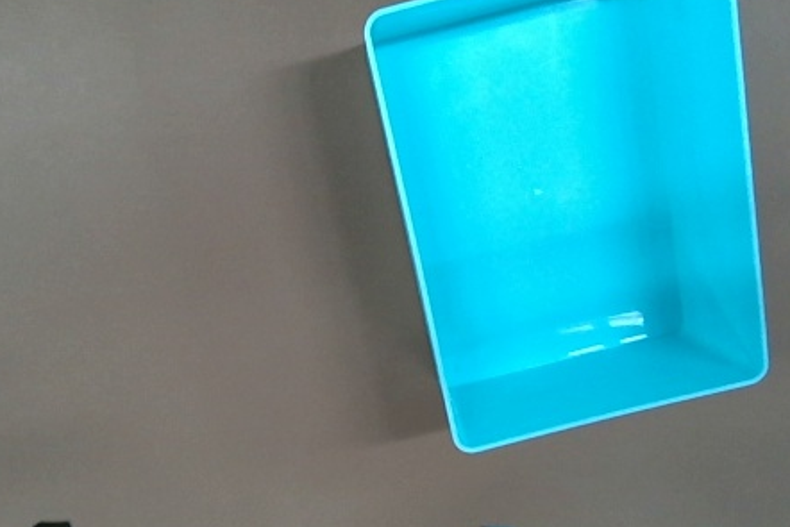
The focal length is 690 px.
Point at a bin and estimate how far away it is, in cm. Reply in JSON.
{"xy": [714, 145], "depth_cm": 50.1}
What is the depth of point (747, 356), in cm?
52.0
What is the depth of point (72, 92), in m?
0.543
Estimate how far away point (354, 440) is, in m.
0.621
